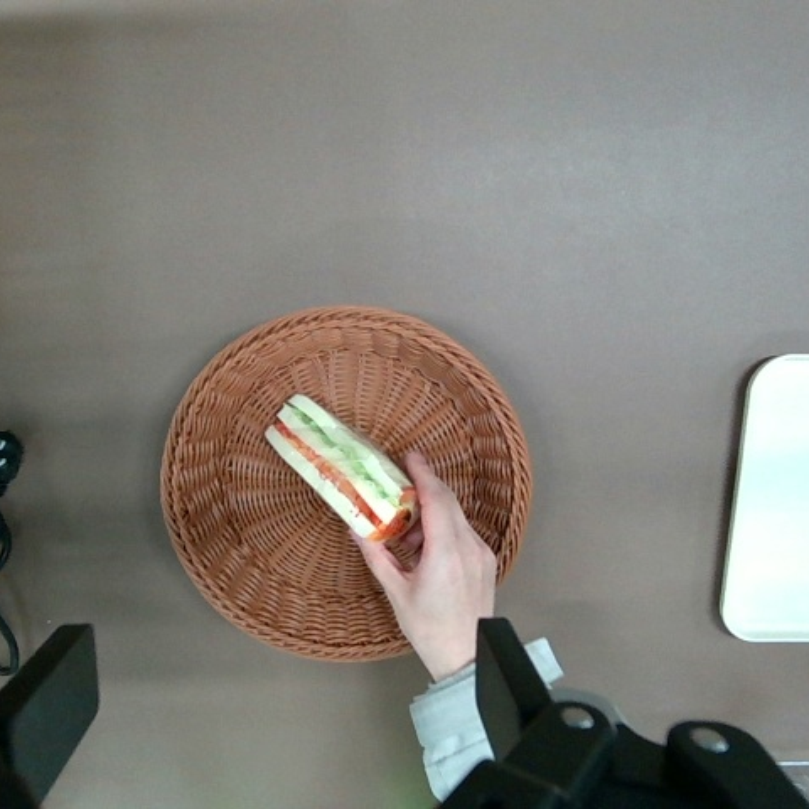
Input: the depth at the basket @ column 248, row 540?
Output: about 22.4 in
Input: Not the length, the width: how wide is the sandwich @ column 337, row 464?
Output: about 2.0 in
